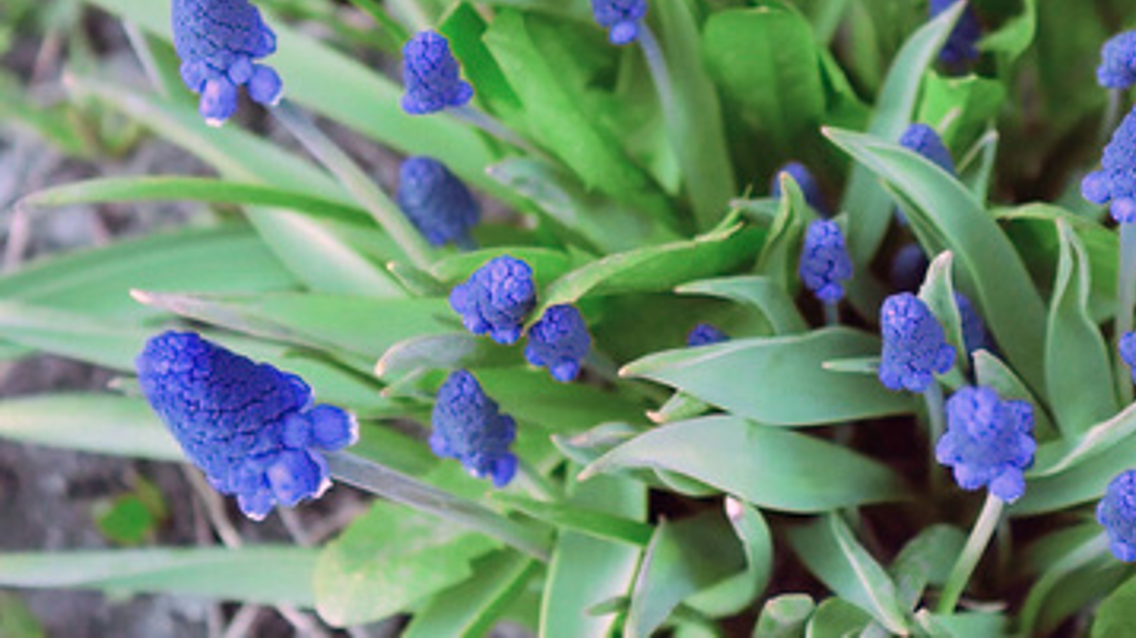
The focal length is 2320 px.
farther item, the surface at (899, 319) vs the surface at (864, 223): The surface at (864, 223)
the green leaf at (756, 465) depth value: 43.5 cm
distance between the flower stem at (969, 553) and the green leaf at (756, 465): 4.3 cm
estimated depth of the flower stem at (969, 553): 42.6 cm
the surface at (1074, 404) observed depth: 44.3 cm
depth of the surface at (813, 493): 44.6 cm
